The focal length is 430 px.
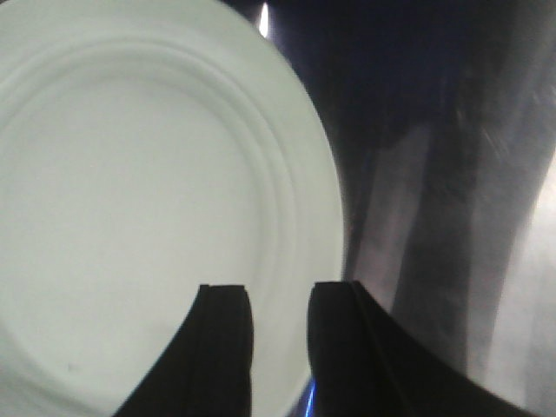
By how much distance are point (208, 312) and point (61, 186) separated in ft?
0.50

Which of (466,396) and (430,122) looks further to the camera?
(430,122)

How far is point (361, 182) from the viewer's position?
0.641 feet

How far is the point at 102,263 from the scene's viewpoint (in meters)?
0.21

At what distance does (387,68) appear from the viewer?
0.654 ft

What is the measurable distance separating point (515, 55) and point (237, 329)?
6.99 inches

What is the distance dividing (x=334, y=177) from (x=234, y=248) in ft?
0.19

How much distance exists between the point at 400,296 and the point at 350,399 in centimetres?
12.2

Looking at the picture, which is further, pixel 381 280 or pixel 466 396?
pixel 381 280

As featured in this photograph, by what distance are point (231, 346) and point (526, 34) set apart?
0.19 m

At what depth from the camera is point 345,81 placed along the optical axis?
0.20 m

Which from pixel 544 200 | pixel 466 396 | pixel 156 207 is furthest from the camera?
pixel 156 207

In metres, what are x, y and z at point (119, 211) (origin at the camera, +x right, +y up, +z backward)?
(-0.077, -0.008, -0.209)

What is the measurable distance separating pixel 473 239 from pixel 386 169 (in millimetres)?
47

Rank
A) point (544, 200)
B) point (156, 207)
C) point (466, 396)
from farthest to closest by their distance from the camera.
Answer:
point (156, 207)
point (544, 200)
point (466, 396)

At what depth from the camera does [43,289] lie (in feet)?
0.69

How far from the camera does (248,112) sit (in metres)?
0.20

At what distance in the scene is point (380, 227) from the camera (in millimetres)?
192

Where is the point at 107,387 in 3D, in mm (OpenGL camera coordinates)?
(-78, -89, -198)

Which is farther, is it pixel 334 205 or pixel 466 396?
pixel 334 205

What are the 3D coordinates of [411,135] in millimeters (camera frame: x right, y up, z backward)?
(60, 27, -195)

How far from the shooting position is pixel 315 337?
3.60 inches

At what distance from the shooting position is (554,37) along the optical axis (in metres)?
0.19
